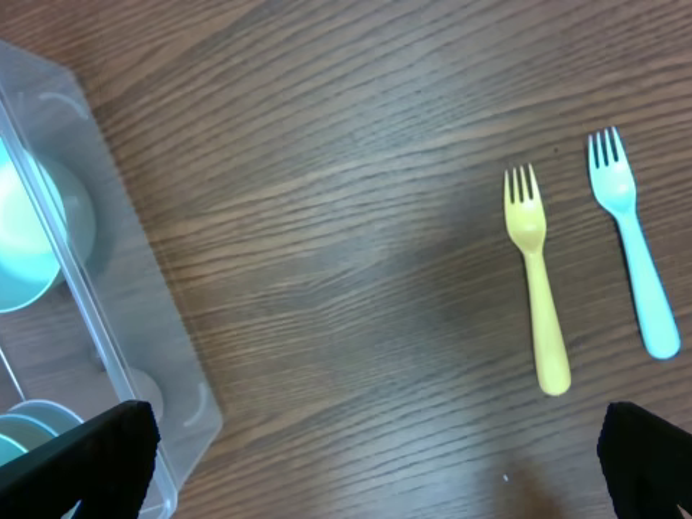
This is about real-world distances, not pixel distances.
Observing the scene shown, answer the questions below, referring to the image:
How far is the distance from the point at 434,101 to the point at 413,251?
102 mm

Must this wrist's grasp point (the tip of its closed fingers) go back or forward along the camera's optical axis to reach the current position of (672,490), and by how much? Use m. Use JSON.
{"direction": "back", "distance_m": 0.024}

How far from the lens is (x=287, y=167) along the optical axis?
333mm

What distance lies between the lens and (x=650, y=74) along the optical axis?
283mm

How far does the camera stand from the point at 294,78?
32.3cm

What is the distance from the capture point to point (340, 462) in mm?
362

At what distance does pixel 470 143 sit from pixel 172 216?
22.2 centimetres

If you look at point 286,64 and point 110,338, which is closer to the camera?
point 110,338

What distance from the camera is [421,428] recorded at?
1.136 feet

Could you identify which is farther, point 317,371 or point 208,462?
point 208,462

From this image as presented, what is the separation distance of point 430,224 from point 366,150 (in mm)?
67

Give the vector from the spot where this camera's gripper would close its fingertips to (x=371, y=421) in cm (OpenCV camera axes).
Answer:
(1.4, 8.8, 25.7)

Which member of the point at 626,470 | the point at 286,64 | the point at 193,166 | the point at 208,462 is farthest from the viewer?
the point at 208,462

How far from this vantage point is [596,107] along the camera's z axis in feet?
0.957

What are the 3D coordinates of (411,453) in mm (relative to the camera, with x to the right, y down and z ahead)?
(50, 146, 351)

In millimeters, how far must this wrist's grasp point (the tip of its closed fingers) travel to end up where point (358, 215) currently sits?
244

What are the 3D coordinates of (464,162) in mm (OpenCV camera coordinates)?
(80, -66, 312)

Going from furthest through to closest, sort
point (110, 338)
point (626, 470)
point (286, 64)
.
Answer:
1. point (286, 64)
2. point (110, 338)
3. point (626, 470)

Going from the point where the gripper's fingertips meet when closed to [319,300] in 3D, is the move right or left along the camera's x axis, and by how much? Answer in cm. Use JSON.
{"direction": "left", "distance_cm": 2.4}

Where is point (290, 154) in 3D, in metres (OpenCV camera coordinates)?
(-0.039, -0.073, 0.331)

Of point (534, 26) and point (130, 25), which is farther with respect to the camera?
point (130, 25)

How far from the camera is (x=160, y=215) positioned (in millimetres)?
355

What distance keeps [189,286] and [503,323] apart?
23.3 centimetres

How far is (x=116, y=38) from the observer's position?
0.340 m

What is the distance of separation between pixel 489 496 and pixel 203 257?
279 mm

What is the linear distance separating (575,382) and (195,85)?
341 mm

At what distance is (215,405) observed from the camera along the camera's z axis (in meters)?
0.369
